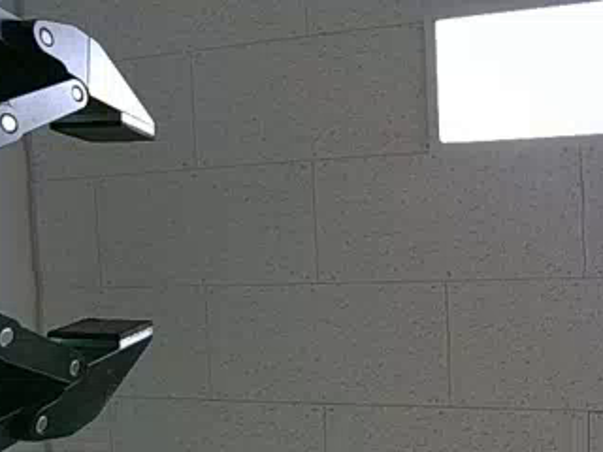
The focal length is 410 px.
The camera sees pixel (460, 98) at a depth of 35 inches.
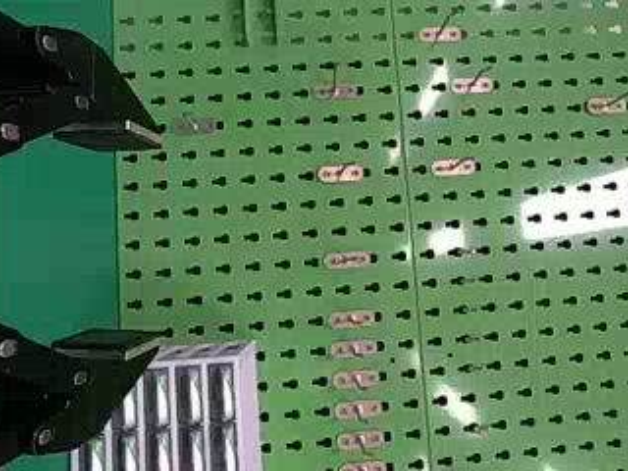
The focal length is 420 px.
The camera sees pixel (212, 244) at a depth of 29 inches.
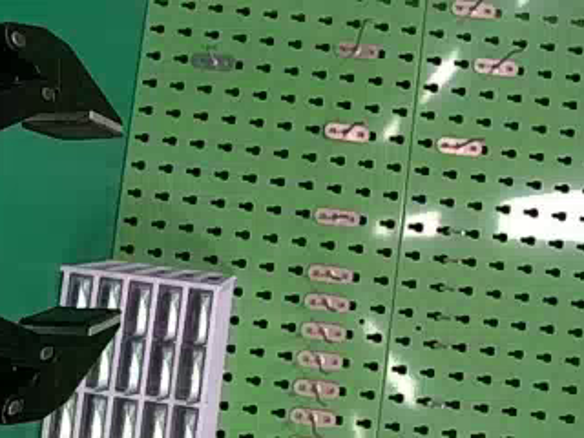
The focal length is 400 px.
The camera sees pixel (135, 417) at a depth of 21 inches.
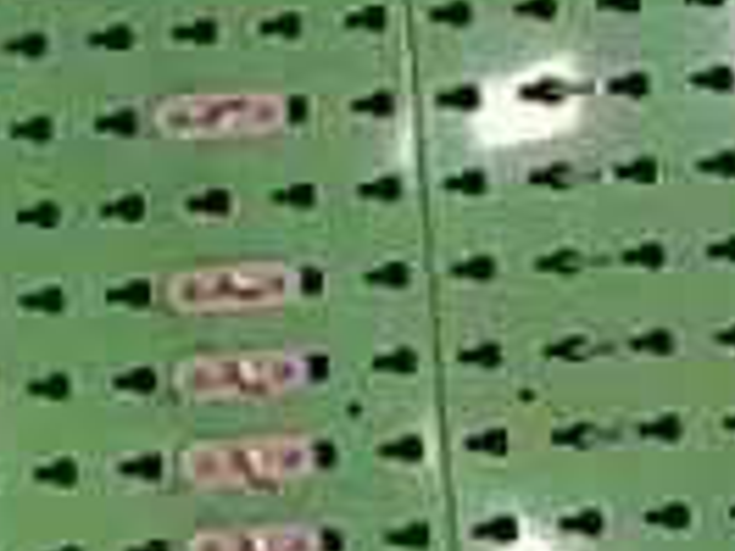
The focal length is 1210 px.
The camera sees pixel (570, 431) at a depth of 30 inches.
